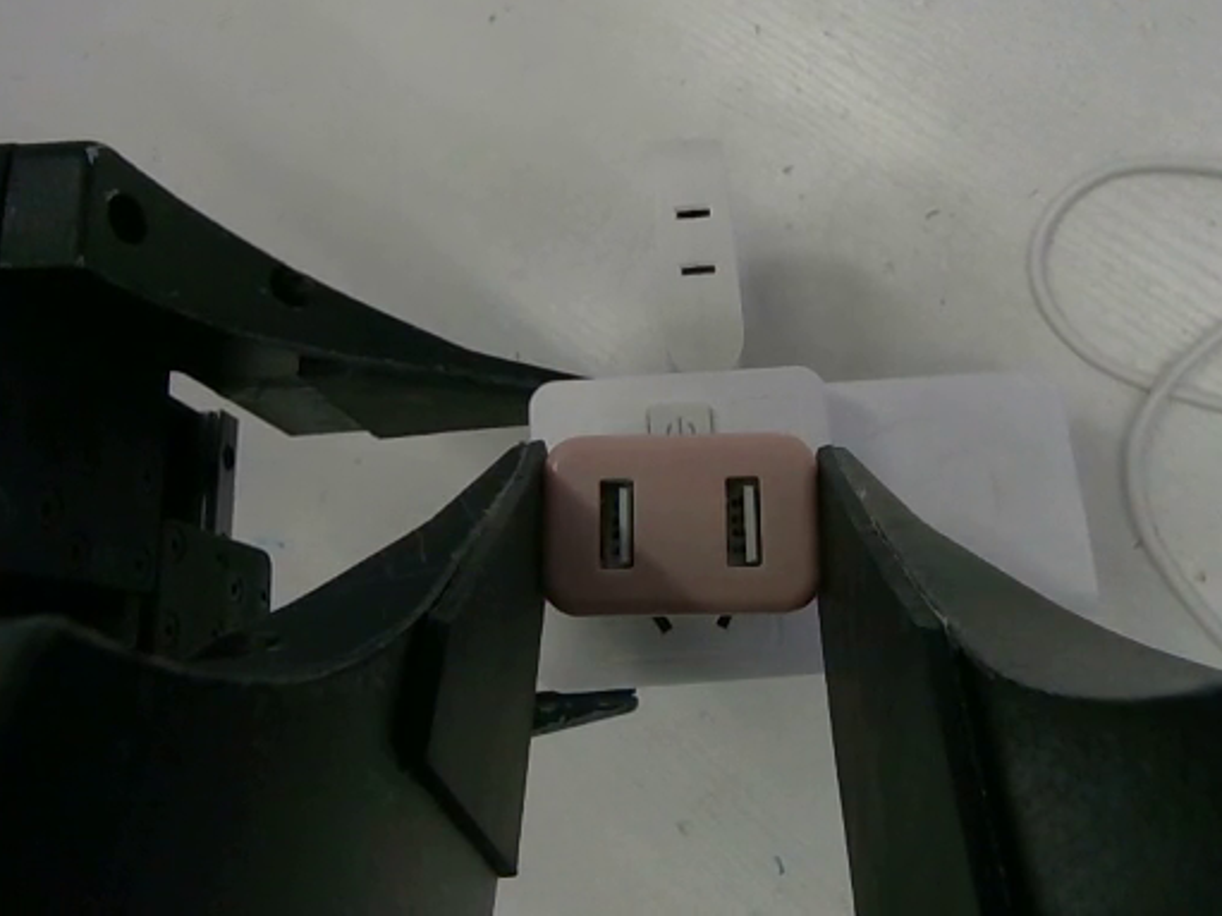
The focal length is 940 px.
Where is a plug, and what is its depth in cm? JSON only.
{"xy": [663, 527], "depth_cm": 13.2}
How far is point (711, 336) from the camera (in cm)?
19.0
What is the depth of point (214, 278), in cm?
15.4
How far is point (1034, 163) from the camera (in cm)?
25.0
